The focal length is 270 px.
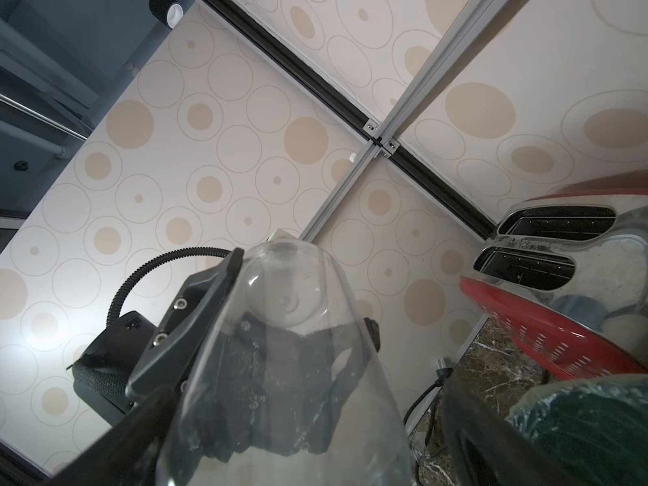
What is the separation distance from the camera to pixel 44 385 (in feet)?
1.830

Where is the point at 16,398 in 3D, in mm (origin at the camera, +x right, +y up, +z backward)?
(-662, -311, -550)

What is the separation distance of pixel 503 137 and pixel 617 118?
131 mm

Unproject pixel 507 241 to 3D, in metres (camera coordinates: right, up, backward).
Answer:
(0.254, 0.002, -0.393)

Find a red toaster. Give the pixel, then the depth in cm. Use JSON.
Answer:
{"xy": [578, 295], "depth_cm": 26.9}

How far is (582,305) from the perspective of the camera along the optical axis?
0.263 metres

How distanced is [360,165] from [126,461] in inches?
24.16

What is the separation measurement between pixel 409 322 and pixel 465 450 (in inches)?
24.15

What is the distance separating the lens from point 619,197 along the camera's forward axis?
0.289m

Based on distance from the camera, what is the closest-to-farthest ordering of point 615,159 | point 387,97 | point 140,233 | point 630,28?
point 630,28
point 615,159
point 387,97
point 140,233

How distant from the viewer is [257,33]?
1.973ft

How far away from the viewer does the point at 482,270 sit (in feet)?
1.324

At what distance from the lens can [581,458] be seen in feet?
0.578

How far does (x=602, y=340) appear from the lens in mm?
250

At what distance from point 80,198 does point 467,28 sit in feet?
2.458

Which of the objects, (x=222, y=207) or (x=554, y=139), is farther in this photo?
(x=222, y=207)

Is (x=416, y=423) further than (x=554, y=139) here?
Yes

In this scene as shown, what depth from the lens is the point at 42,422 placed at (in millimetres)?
558
